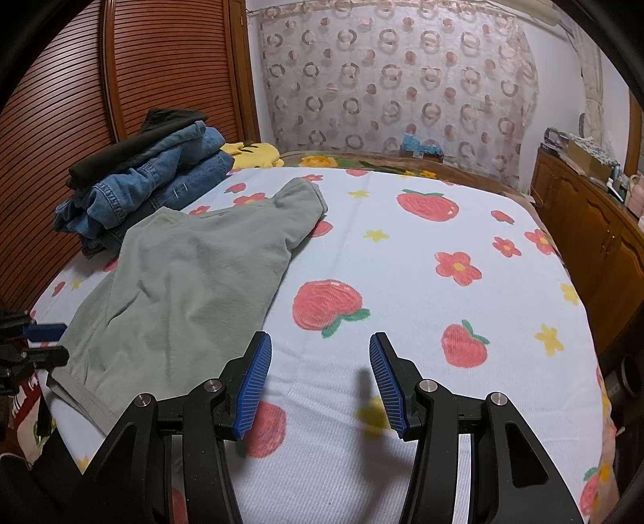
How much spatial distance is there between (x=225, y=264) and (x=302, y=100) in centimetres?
212.6

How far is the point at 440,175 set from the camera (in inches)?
42.13

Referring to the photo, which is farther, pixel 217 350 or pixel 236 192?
pixel 236 192

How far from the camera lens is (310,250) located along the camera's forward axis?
8.76 inches

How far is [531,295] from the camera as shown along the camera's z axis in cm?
16.3

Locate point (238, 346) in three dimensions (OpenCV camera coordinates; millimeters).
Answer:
(-50, 43, 143)

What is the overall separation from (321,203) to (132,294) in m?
0.212

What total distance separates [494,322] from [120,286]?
31.8 cm

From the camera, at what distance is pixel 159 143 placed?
255 millimetres

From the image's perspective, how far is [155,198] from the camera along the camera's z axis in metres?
0.279

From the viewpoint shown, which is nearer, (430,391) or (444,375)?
(430,391)

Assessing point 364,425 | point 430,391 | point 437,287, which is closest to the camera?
point 430,391

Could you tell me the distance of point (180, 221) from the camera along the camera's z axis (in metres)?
0.269

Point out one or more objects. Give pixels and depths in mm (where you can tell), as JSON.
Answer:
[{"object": "slatted wooden door", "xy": [141, 69]}, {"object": "wooden cabinet", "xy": [584, 210]}, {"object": "yellow plush", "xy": [254, 153], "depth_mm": 1054}, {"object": "pants", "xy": [193, 274], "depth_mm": 186}]

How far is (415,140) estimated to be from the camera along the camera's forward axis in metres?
1.622

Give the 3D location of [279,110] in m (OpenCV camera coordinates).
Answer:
(-0.361, -1.466, 1.847)

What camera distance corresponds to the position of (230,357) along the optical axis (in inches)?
5.39

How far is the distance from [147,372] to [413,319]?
182 millimetres
